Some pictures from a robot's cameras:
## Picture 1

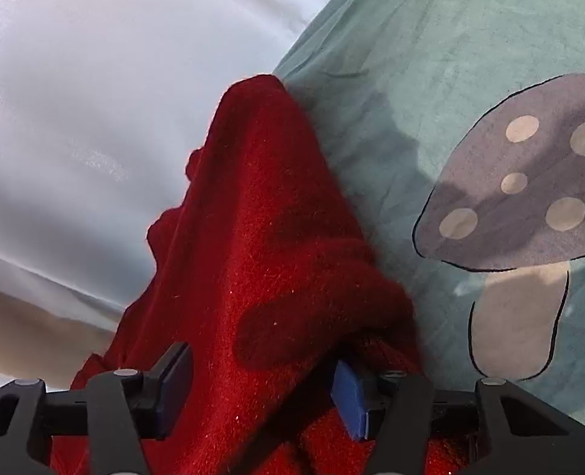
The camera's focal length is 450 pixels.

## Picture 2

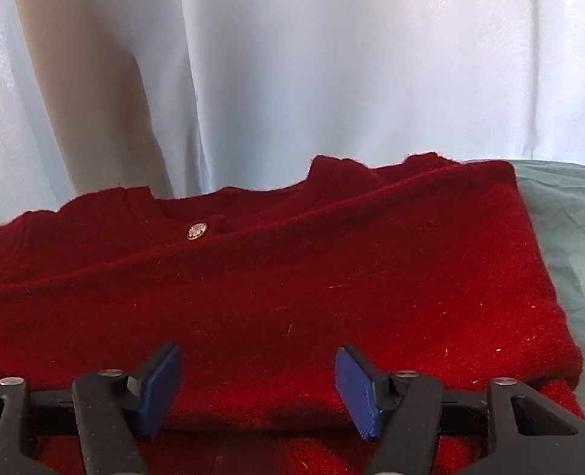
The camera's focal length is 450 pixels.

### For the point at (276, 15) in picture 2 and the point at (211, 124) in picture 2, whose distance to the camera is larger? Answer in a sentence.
Checking the point at (276, 15) in picture 2 against the point at (211, 124) in picture 2, the farther from the camera turns out to be the point at (211, 124) in picture 2.

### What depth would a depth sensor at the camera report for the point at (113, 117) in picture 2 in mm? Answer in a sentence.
Seen from the camera, the point at (113, 117) in picture 2 lies at a depth of 427 mm.

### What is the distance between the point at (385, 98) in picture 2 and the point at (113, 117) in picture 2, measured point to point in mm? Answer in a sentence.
Measured point to point, the point at (385, 98) in picture 2 and the point at (113, 117) in picture 2 are 274 mm apart.

